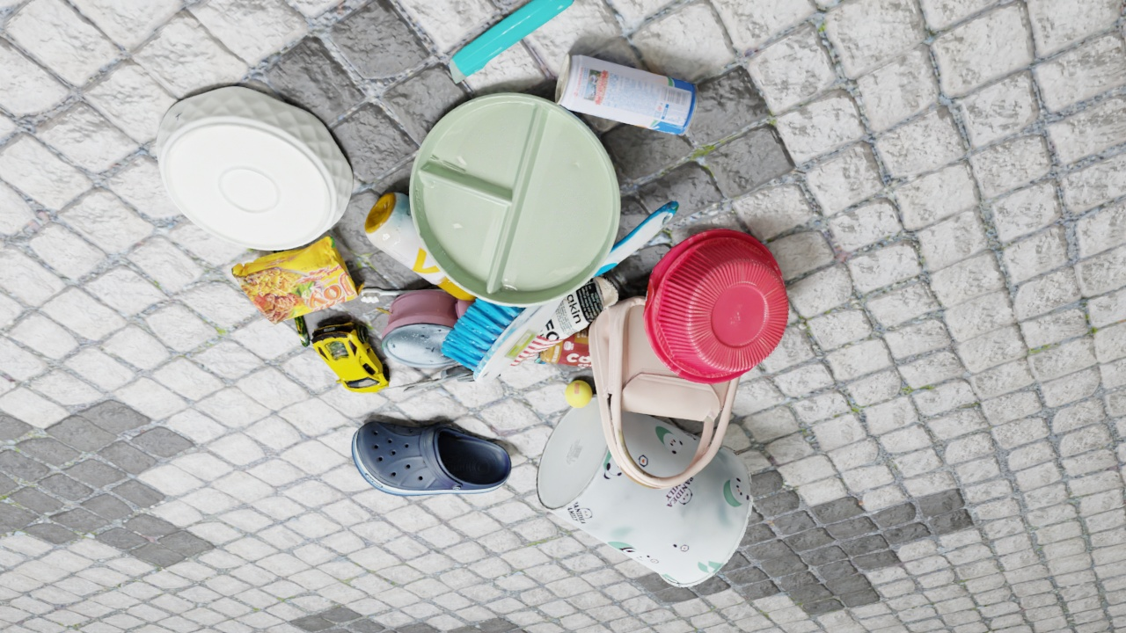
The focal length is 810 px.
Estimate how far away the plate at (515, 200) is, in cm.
86.2
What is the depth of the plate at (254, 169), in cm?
87.8
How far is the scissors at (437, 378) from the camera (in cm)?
113.9
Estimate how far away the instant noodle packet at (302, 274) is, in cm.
98.1
